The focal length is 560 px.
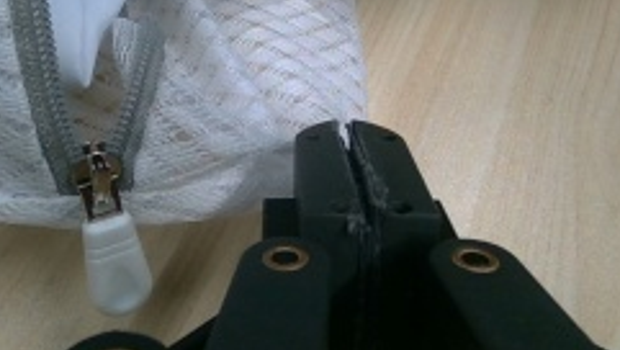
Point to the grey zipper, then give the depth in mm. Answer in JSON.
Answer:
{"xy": [24, 19], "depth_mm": 75}

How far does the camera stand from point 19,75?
0.257 ft

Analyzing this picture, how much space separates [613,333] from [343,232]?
97 millimetres

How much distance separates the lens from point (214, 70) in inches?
4.48

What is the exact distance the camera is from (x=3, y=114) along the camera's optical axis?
0.08 meters

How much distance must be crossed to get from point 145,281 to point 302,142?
3.5 cm

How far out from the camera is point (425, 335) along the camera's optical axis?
0.07 metres

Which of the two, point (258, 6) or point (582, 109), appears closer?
point (258, 6)

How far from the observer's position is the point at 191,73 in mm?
113

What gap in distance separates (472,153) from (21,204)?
0.347 ft

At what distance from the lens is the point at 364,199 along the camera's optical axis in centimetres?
8.2

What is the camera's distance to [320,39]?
137 millimetres

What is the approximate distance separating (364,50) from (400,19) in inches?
0.68

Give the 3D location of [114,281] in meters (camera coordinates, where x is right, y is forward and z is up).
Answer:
(-0.032, 0.091, -0.017)

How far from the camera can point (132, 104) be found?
0.10 metres

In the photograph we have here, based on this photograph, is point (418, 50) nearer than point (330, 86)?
No

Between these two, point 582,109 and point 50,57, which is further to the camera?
point 582,109

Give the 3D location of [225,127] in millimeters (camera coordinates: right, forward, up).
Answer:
(-16, 107, 9)
